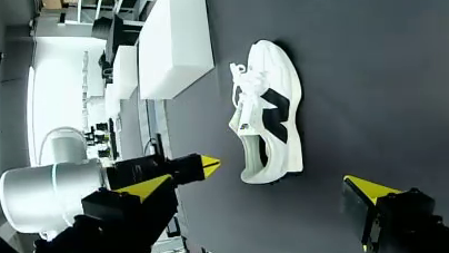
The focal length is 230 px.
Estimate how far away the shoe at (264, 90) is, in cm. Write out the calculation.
Physical size: about 28.5 cm
Opposite edges: (264, 40), (266, 183)
Size in pixels = sqrt((266 - 264)^2 + (183 - 40)^2) = 143 px
Depth = focal length * physical size / size in pixels = 230 * 28.5 / 143 = 45.8 cm
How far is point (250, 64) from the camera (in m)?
0.486
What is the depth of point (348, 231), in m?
0.374
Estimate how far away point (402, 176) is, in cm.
30.7
